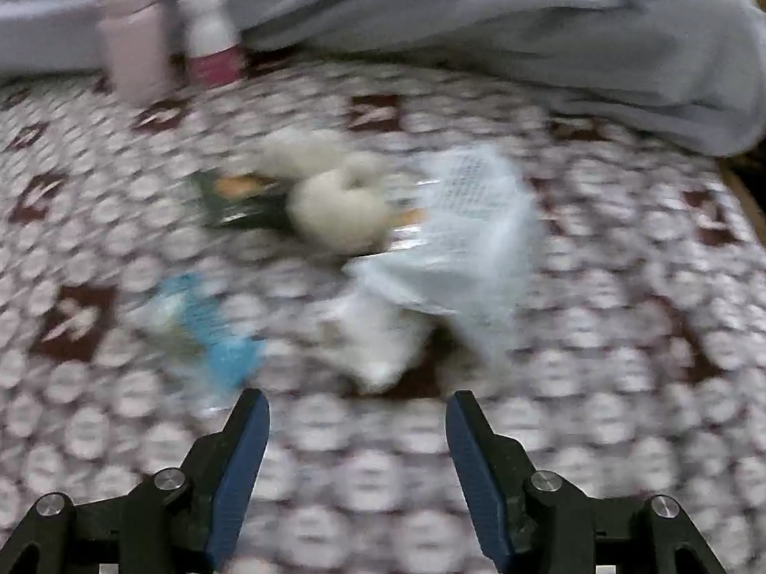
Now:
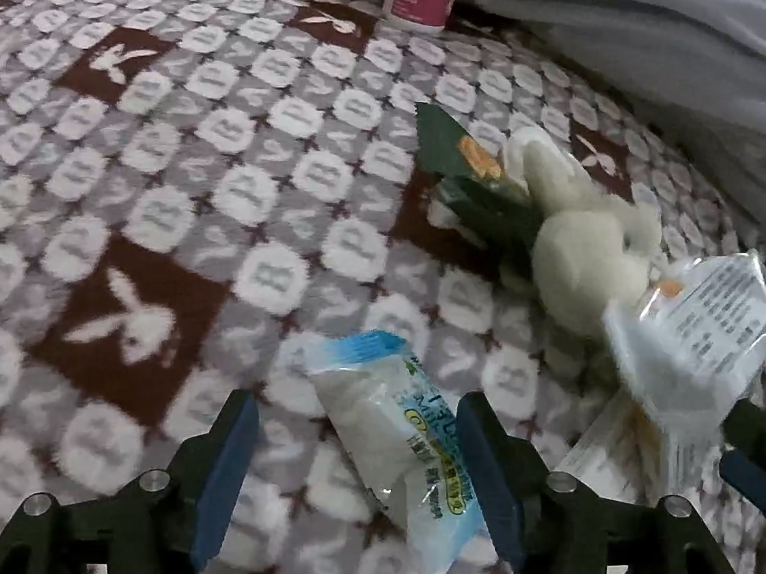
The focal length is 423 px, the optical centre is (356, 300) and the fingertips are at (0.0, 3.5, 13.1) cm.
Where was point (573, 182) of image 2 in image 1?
[309, 155]
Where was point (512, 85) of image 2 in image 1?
[293, 96]
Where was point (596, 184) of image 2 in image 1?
[357, 138]
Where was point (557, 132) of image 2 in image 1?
[335, 112]
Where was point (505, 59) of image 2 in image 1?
[286, 80]
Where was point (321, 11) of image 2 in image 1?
[155, 110]
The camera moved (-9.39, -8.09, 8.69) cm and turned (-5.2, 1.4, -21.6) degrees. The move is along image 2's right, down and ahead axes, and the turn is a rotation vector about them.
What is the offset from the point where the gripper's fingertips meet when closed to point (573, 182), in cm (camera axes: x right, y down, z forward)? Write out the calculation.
Match in image 1: (309, 155)
Lens distortion: too large to triangulate
Estimated depth ≈ 15.0 cm
Right of the camera ≈ 8.8 cm
Down from the camera ≈ -4.8 cm
From the fingertips = (right, down, depth) - fingertips = (8.8, -4.8, 15.0) - (0.0, 3.5, 13.1) = (8.8, -8.3, 1.9) cm
Between the fingers? no
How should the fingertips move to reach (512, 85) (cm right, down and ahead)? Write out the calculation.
Match in image 1: (293, 96)
Lens distortion: too large to triangulate
Estimated depth ≈ 24.7 cm
Right of the camera ≈ 10.6 cm
Down from the camera ≈ -14.7 cm
From the fingertips = (right, down, depth) - fingertips = (10.6, -14.7, 24.7) - (0.0, 3.5, 13.1) = (10.6, -18.2, 11.6) cm
Between the fingers? no
